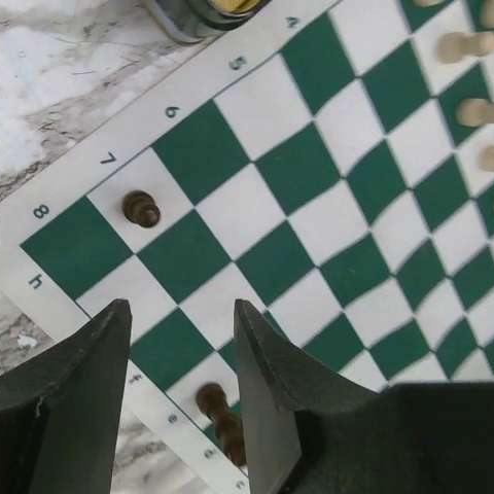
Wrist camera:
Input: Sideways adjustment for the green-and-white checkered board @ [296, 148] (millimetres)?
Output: right 56
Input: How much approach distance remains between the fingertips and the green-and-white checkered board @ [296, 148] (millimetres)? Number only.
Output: 106
